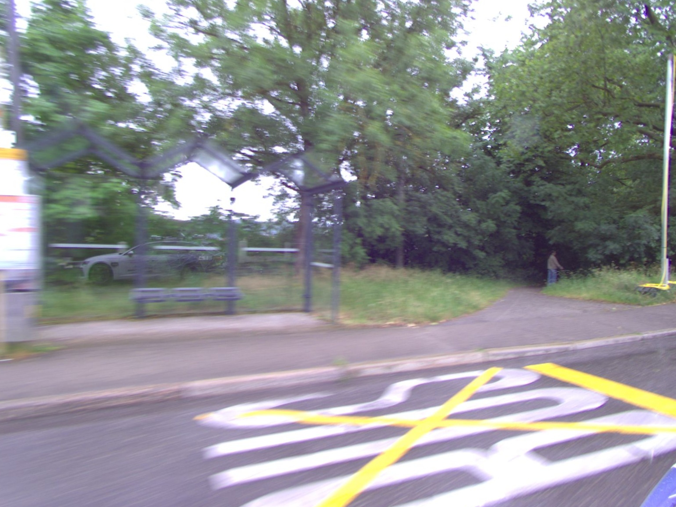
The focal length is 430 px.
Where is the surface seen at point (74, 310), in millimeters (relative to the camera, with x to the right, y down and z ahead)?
(-4591, 956, 7582)

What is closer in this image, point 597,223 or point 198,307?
point 198,307

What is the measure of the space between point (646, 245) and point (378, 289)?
33.9 feet

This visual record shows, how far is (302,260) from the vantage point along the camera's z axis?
12946 mm

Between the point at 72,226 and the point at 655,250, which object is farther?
the point at 655,250

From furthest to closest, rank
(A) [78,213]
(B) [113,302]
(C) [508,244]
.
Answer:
(C) [508,244] > (A) [78,213] > (B) [113,302]

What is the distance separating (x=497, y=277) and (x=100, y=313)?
15.3m

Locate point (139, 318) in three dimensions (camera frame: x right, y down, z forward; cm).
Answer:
(-331, 104, 725)

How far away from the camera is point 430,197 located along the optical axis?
15.9 metres

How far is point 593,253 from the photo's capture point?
1548cm

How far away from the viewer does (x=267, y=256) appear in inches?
491

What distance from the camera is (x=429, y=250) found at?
68.7ft

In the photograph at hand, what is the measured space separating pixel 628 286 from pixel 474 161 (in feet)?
27.8

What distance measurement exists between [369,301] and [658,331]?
495 centimetres

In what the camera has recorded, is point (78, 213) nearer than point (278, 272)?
Yes

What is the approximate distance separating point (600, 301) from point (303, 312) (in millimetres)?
7449

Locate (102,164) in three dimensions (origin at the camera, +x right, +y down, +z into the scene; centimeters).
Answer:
(-552, -200, 1018)

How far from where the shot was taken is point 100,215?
972cm

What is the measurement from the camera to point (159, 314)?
7.62 meters

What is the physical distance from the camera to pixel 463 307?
8.80 m

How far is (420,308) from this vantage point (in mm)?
7705

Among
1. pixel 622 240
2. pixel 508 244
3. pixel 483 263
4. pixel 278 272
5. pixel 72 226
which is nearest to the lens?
pixel 72 226

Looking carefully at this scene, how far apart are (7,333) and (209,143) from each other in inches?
135
